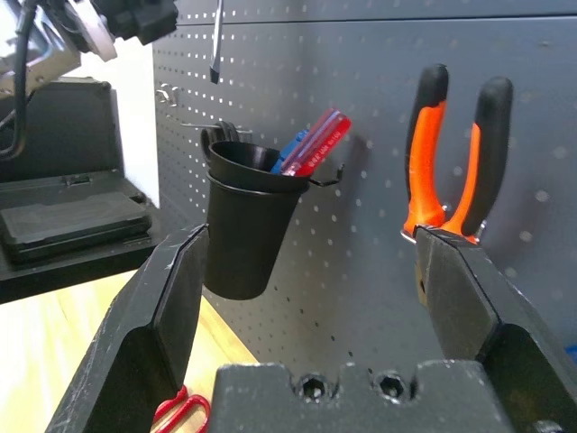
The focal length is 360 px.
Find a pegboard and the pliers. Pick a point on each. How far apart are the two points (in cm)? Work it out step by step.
Pegboard: pixel (339, 302), depth ≈ 34.1 cm
Pliers: pixel (489, 133), depth ≈ 16.3 cm
Offset across the image ≈ 12.8 cm
Depth offset = 34.1 − 16.3 = 17.8 cm
Distance = √(offset across the image² + depth offset²) = √(12.8² + 17.8²) = 21.9 cm
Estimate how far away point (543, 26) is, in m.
0.18
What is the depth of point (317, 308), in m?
0.37
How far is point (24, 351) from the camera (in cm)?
46.4
